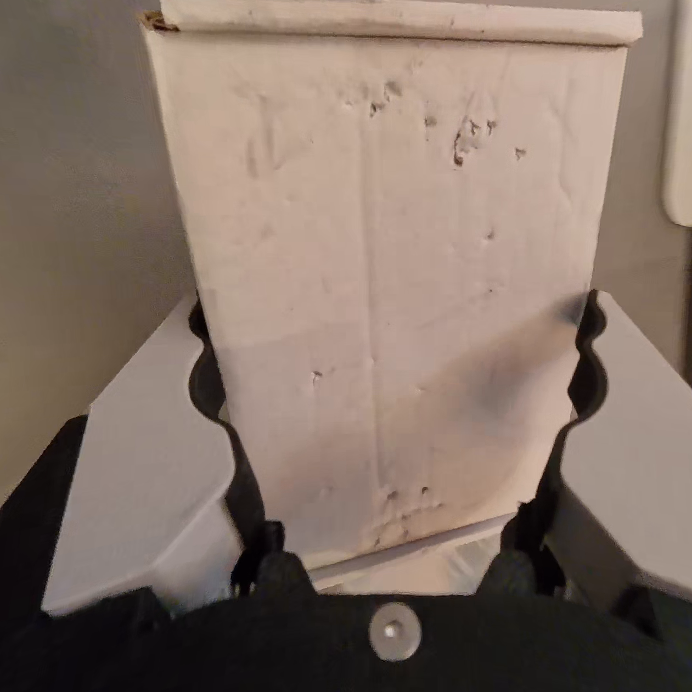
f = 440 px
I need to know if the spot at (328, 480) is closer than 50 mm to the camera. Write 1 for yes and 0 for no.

0

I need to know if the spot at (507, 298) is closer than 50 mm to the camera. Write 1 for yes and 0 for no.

0

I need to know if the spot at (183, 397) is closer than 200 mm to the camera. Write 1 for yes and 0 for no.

1

